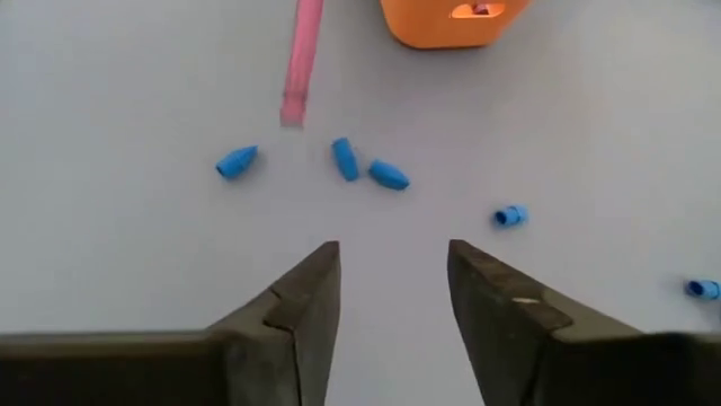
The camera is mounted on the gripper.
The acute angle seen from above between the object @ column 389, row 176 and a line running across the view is 27°.
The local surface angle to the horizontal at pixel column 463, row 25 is 81°.
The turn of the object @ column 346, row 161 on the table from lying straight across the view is 66°.
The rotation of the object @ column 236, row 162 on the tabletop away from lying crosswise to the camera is 50°.
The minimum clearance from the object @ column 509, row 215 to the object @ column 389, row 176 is 5.6 cm.
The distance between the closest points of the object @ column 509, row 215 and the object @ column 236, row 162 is 14.4 cm.
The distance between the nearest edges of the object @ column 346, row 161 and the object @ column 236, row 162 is 4.2 cm.
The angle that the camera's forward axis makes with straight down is 22°.
